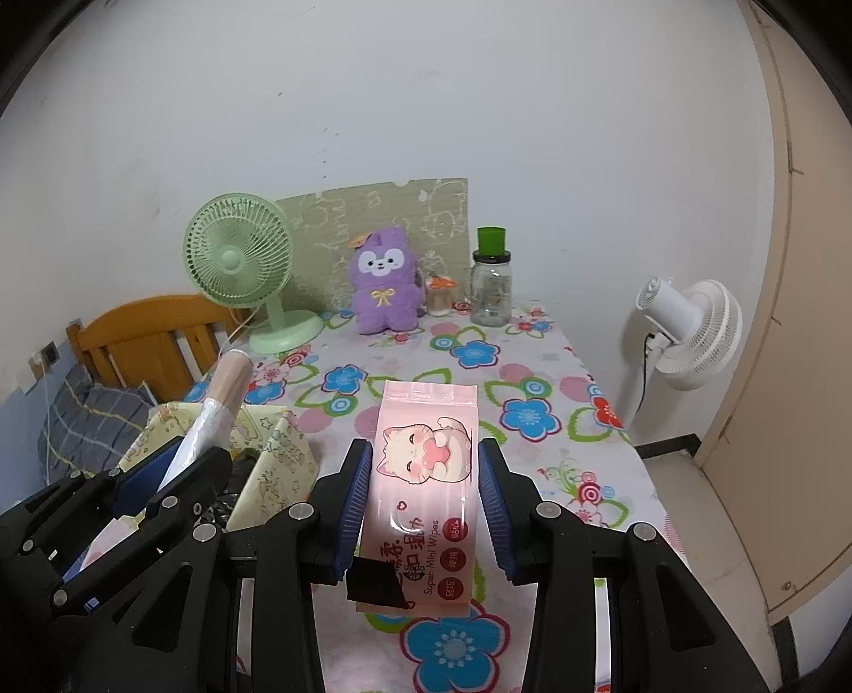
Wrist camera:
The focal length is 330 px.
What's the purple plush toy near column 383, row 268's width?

125 mm.

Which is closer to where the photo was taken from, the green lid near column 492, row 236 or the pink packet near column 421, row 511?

The pink packet.

